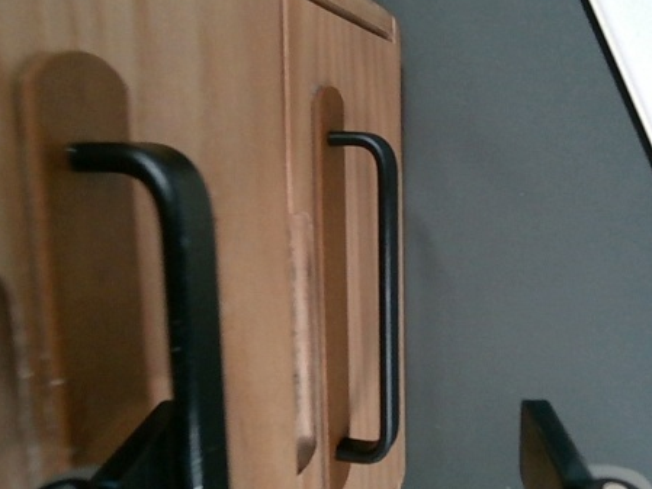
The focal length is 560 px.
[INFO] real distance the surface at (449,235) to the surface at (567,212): 3.1in
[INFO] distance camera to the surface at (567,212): 13.7in
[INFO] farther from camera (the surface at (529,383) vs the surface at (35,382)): the surface at (529,383)
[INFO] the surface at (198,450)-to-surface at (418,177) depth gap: 10.0in
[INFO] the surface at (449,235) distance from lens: 15.1in
